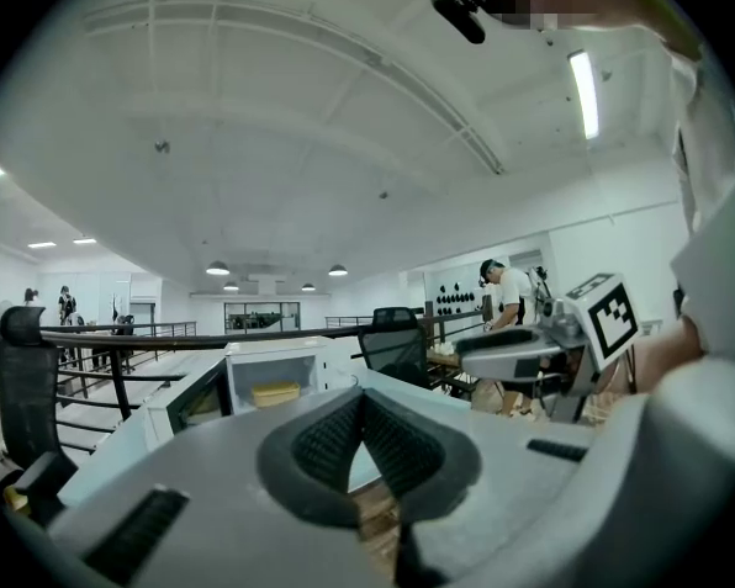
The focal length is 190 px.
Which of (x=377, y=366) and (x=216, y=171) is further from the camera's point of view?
(x=216, y=171)

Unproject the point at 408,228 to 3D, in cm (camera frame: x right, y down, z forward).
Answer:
(101.6, -161.4, 438.4)

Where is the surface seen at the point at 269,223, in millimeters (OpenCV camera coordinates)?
(-2429, -1750, 4147)

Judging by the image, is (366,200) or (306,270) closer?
(366,200)

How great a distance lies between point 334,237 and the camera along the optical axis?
528.1 centimetres

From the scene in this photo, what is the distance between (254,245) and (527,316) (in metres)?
6.23

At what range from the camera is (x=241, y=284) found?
231.68 inches

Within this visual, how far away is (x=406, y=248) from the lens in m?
4.52

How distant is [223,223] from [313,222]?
2.24 meters

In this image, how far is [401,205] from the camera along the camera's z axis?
4168mm

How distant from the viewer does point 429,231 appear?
156.57 inches

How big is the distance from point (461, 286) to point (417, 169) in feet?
11.85

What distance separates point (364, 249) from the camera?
566.4 centimetres

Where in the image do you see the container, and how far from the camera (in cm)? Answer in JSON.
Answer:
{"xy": [276, 395], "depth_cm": 57.8}

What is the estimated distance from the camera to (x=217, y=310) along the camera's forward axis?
18.300 ft

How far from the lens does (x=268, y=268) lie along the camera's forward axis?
6.23 meters

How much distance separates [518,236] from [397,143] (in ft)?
8.33

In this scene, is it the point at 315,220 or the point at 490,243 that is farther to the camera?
the point at 315,220
